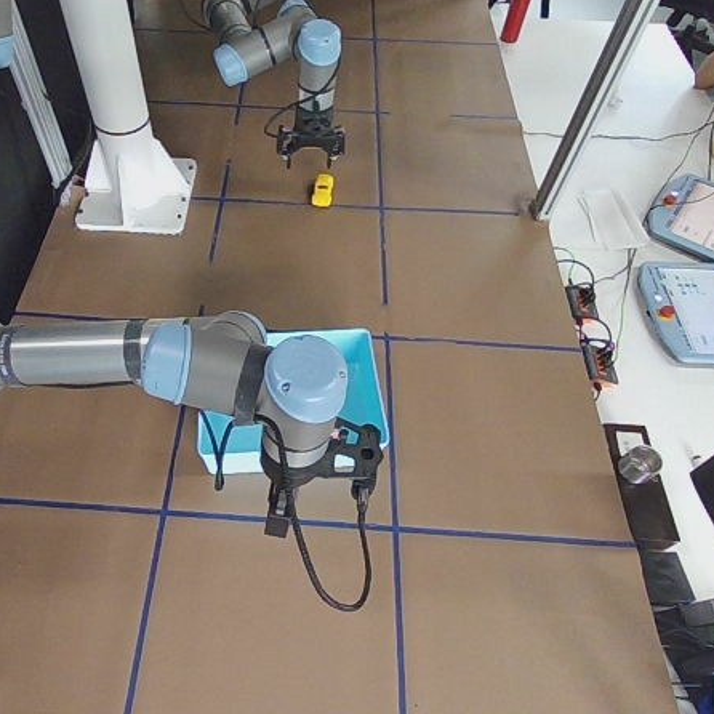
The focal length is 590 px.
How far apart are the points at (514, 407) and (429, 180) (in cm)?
67.2
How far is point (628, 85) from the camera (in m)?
1.97
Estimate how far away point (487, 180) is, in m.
1.53
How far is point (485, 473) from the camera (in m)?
1.07
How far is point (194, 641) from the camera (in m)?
0.91
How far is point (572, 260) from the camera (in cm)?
148.5
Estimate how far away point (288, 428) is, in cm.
56.0
